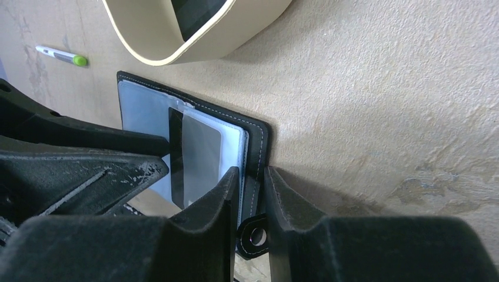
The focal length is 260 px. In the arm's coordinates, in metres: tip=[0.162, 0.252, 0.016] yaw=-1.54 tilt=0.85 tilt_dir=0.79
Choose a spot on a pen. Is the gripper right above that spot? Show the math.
Pen: at (75, 59)
Going straight down, the gripper lands at: (253, 170)
Error right in the image: about -0.216 m
Error up in the image: about 0.066 m
Image right, in the arm's axes = (cos(yaw), sin(yaw)) = (cos(-1.54), sin(-1.54)) = (0.031, -1.000)
Image up, in the arm's axes = (-sin(yaw), cos(yaw)) = (1.000, 0.031)
Move = error right * image right + error up * image up = -0.216 * (0.031, -1.000) + 0.066 * (1.000, 0.031) = (0.059, 0.218) m
New position = tip + move = (0.162, 0.252) + (0.059, 0.218) = (0.221, 0.470) m
Distance to move = sqrt(0.059^2 + 0.218^2) = 0.226 m
Lined up (within 0.02 m)? 0.226 >= 0.02, so no
